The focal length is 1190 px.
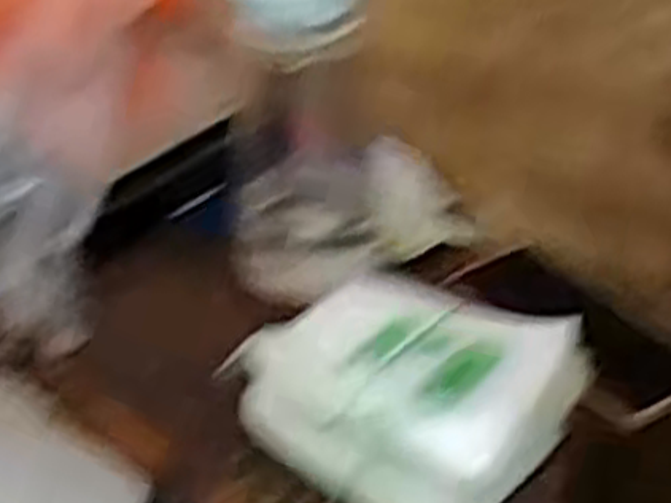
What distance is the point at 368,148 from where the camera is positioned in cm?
79.8

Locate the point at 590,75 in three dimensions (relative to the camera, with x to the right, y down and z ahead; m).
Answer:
(0.145, -0.099, 0.682)

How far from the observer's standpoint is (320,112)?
2.562 feet

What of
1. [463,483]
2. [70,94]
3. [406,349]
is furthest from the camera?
[70,94]

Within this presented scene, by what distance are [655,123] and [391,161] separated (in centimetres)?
18.9

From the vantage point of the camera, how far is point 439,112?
0.760 meters

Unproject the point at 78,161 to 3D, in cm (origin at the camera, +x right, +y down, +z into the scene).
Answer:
(-14.9, -5.1, 71.3)

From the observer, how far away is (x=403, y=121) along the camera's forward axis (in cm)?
77.7

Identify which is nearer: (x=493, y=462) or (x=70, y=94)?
(x=493, y=462)

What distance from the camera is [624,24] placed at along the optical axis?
0.659m

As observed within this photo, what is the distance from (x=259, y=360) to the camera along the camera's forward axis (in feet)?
2.015

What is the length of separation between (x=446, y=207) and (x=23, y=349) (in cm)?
28.9

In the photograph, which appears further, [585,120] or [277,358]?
[585,120]

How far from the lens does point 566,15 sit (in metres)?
0.675

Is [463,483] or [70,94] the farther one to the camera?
[70,94]

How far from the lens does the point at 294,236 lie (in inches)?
30.29

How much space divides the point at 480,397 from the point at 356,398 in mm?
63

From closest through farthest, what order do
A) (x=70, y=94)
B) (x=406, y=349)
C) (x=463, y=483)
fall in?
(x=463, y=483)
(x=406, y=349)
(x=70, y=94)

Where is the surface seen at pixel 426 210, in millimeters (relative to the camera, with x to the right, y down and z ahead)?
(62, -27, 812)

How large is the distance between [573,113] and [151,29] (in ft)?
0.822

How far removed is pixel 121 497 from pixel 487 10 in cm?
36.5

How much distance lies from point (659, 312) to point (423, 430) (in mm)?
230

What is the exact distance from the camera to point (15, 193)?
0.685 metres
